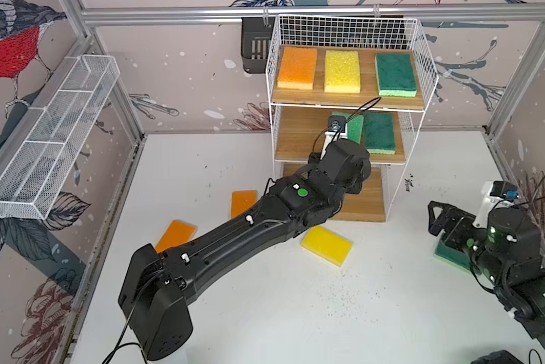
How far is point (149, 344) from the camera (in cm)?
45.5
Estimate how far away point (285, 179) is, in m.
0.587
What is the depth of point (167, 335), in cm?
44.4
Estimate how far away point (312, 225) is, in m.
0.562
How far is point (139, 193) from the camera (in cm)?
108.8
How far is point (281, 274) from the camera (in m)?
0.916
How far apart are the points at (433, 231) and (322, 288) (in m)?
0.334
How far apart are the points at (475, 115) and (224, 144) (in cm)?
82.7
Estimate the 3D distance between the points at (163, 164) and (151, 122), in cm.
19.1
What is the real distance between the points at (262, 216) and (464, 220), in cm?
36.6
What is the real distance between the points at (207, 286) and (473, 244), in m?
0.444
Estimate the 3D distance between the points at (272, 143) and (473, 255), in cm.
43.8
